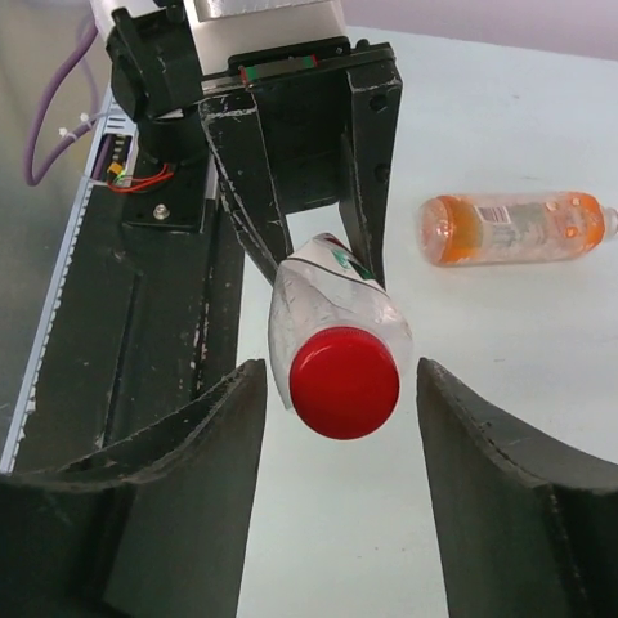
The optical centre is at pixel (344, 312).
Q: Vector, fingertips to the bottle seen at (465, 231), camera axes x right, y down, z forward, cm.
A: (11.1, -9.0, 30.7)
